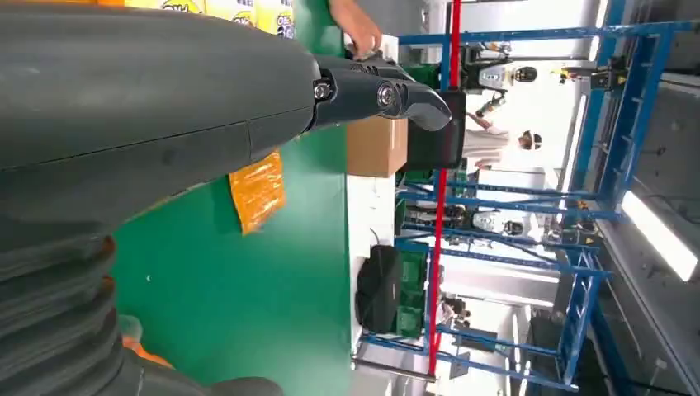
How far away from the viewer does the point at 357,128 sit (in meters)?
0.951

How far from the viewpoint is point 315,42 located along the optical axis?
2.436 feet

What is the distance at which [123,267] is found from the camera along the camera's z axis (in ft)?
1.268
